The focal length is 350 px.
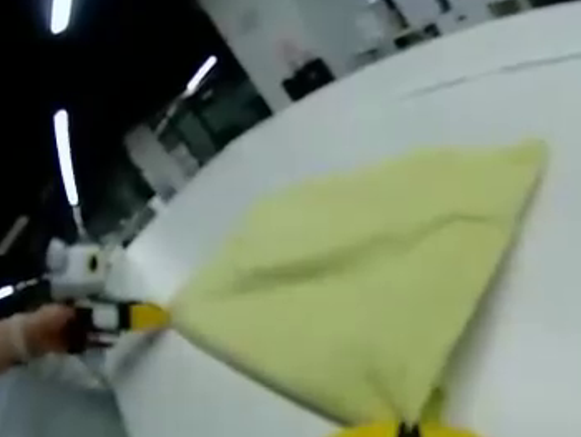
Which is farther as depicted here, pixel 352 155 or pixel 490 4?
pixel 490 4

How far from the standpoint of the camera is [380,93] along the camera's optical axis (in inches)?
25.65

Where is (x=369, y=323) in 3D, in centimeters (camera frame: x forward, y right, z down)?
(15.5, 3.6, 4.9)

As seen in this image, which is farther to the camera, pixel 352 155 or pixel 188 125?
pixel 188 125

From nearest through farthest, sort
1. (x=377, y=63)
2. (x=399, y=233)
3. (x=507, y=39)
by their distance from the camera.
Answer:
(x=399, y=233) → (x=507, y=39) → (x=377, y=63)

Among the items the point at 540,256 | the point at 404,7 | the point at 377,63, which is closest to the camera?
the point at 540,256

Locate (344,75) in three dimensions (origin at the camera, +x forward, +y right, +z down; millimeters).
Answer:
(2772, 387, -1215)

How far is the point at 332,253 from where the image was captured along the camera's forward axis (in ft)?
0.750

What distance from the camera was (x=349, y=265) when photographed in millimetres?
210

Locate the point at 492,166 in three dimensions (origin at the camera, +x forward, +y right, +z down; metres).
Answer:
(0.193, 0.125, -0.036)

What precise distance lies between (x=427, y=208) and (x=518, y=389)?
0.125 m

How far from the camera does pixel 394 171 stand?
275 mm

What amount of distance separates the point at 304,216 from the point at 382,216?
4.28 inches

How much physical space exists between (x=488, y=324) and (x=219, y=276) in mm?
270

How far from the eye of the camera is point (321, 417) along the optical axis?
0.469 ft

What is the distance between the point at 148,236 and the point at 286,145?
73.1 cm

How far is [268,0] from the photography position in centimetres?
261.7

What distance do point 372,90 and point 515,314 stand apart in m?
0.703

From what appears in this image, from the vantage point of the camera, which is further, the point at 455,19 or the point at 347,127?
the point at 455,19

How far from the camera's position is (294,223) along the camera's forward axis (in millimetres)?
323

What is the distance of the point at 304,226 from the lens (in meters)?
0.299

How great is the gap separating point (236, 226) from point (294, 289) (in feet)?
0.875

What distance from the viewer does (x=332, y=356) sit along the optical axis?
6.11 inches
